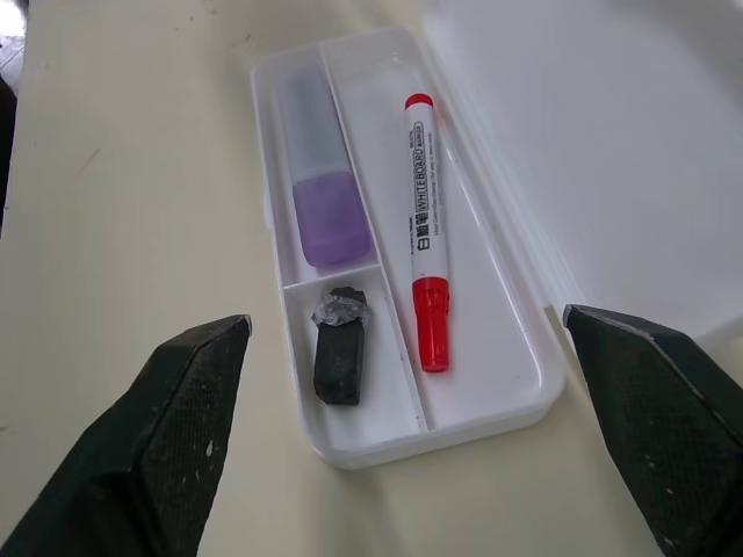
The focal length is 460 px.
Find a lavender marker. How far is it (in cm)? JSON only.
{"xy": [322, 181], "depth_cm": 18.6}
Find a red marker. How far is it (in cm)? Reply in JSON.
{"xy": [424, 224], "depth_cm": 17.5}
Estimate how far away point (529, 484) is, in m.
0.142
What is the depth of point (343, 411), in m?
0.156
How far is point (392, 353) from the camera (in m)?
0.165
